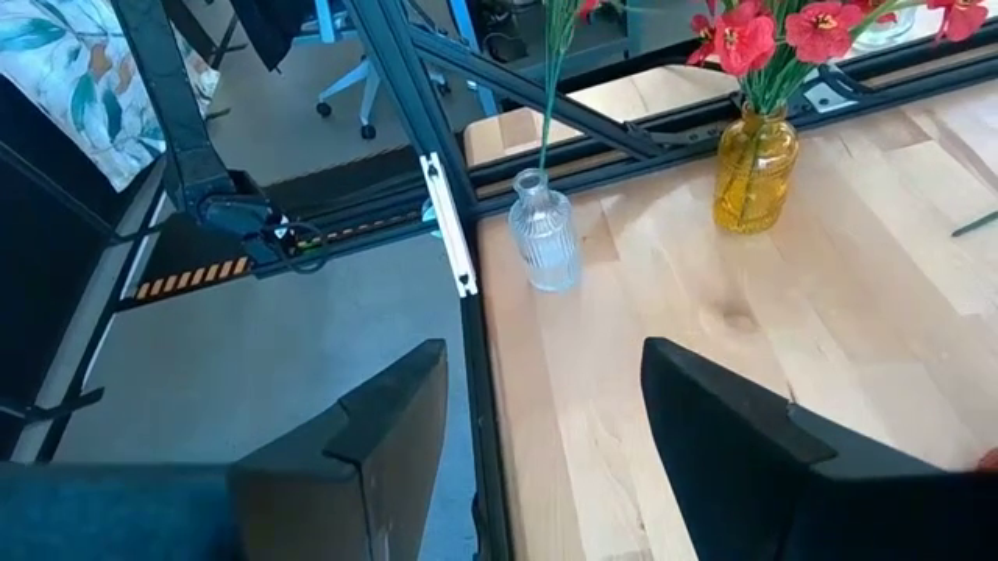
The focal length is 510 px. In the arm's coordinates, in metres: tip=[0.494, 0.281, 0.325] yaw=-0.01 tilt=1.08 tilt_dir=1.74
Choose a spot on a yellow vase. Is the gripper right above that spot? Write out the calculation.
Yellow vase: pixel (757, 175)
Going straight down, the gripper lands: below the image
Offset right in the image ≈ 0.147 m
Offset up in the image ≈ 0.294 m
Image right, in the arm's axes = (cos(yaw), sin(yaw)) = (cos(-0.01), sin(-0.01)) = (1.000, -0.010)
Image up, in the arm's axes = (-sin(yaw), cos(yaw)) = (0.010, 1.000)
Move = offset right × image right + offset up × image up = 0.147 × (1.000, -0.010) + 0.294 × (0.010, 1.000) = (0.150, 0.293) m
New position = tip + move = (0.494, 0.281) + (0.150, 0.293) = (0.644, 0.574) m
Distance to move = √(0.150² + 0.293²) = 0.329 m
Lined up (within 0.02 m)? 0.329 ≥ 0.02, so no
